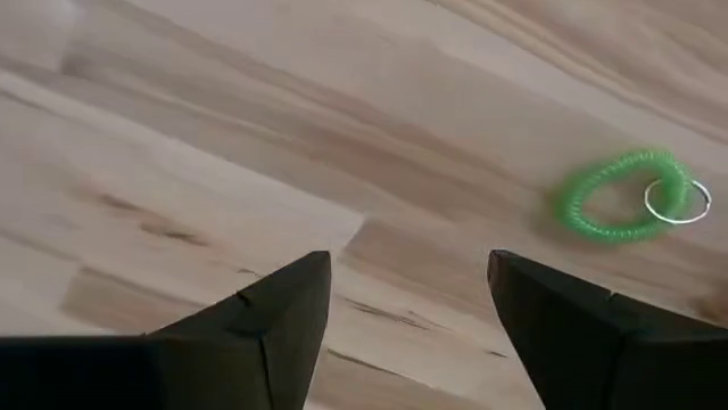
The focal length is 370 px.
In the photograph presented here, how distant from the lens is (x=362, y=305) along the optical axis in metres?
0.18

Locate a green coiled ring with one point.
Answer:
[625, 196]

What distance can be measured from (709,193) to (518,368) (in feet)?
0.38

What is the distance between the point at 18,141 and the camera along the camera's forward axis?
0.552 feet

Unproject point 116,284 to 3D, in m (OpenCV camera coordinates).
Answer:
(-0.123, 0.038, 0.179)

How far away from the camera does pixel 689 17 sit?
0.14 meters

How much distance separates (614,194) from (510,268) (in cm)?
10.0

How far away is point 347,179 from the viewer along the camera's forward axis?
0.544ft

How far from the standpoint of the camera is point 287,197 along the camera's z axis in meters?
0.17

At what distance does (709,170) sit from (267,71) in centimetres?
19.0

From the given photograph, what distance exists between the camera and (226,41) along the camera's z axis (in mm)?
152

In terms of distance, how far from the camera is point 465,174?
0.16 meters

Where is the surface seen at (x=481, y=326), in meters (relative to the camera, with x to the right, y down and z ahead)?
(0.054, 0.058, 0.182)

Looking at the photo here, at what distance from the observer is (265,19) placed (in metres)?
0.15

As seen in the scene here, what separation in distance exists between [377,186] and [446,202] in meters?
0.03
